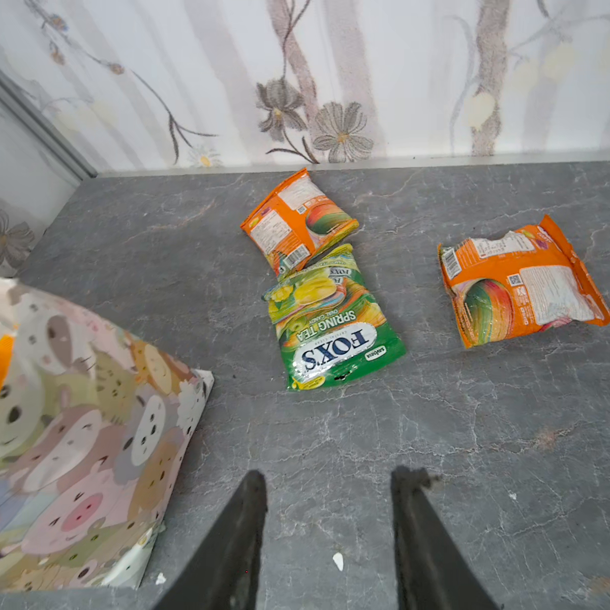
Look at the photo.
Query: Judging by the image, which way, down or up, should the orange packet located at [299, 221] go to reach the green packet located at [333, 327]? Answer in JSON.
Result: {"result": "down"}
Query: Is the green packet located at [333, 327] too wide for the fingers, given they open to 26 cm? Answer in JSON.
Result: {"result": false}
